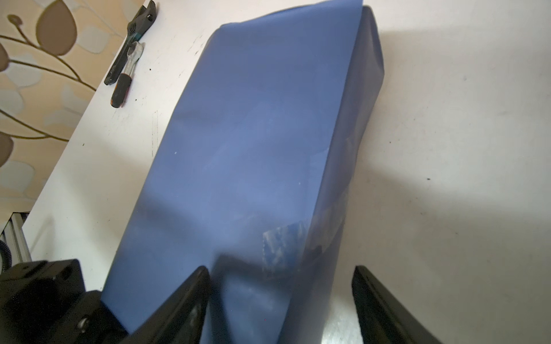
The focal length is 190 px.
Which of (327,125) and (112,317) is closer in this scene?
(327,125)

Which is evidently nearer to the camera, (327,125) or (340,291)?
(327,125)

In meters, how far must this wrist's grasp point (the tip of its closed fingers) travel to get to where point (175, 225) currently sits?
0.07

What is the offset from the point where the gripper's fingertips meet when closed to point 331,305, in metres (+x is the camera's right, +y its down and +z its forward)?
(0.036, 0.041, 0.042)

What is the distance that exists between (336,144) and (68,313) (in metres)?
0.18

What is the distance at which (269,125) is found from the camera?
0.345 ft

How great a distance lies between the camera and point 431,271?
4.69 inches

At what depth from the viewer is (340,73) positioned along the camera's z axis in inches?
3.73

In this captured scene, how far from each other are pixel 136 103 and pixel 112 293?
335mm

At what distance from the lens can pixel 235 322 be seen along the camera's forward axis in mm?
84

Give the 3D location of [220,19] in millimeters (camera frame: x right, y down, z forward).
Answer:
(-99, -222, 307)

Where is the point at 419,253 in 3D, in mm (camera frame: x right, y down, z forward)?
(88, 52, 124)

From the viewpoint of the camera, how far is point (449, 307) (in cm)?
11.1

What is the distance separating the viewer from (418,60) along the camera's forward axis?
15.7cm

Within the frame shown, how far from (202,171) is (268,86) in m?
0.06

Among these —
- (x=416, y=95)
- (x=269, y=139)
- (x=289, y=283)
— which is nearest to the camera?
(x=289, y=283)

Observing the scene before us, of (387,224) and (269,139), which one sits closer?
(269,139)

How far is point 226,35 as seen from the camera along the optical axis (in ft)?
0.48

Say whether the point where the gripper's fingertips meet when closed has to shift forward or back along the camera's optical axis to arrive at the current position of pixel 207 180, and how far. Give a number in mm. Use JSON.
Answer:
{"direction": "forward", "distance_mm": 20}

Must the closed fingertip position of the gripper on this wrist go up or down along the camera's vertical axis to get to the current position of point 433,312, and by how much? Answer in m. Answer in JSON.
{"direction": "down", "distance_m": 0.030}

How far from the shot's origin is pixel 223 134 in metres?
0.12

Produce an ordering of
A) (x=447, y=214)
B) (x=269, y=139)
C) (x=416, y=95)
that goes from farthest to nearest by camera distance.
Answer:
(x=416, y=95), (x=447, y=214), (x=269, y=139)

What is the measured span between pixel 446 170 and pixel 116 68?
0.58 meters

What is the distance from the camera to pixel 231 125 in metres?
0.12

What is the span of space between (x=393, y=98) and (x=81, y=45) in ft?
2.28

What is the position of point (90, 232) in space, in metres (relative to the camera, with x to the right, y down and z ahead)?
(-0.295, 0.094, 0.295)

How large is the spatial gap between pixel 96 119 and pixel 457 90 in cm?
58.7
